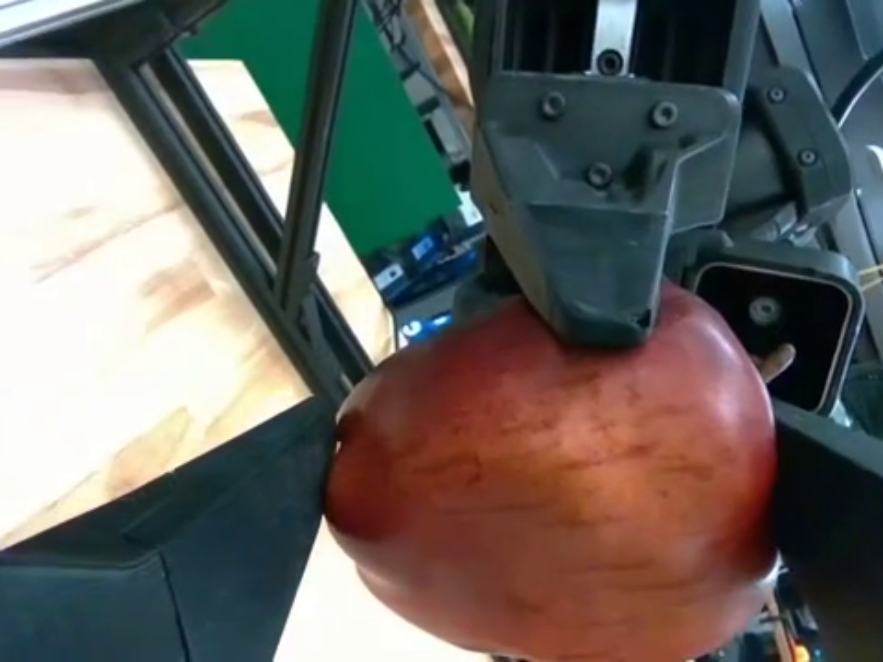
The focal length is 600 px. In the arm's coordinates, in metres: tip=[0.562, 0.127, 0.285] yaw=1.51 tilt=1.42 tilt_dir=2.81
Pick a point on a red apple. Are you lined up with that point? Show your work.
Red apple: pixel (549, 488)
Going straight down, the gripper lands: left of the picture
Offset right in the picture ~ -0.014 m (measured parallel to the ground, though from here the point appears right of the landing spot)
Offset up in the picture ~ -0.023 m
Picture right, in the arm's axes = (cos(yaw), sin(yaw)) = (cos(1.51), sin(1.51)) = (0.061, 0.998)
Picture up, in the arm's axes = (-sin(yaw), cos(yaw)) = (-0.998, 0.061)
Move = offset right * picture right + offset up * picture up = -0.014 * (0.061, 0.998) + (-0.023) * (-0.998, 0.061) = (0.022, -0.015) m
New position = tip + move = (0.562, 0.127) + (0.022, -0.015) = (0.584, 0.112) m
Distance to move = sqrt(0.022**2 + (-0.015)**2) = 0.027 m
Lined up (within 0.02 m)? 0.027 >= 0.02, so no
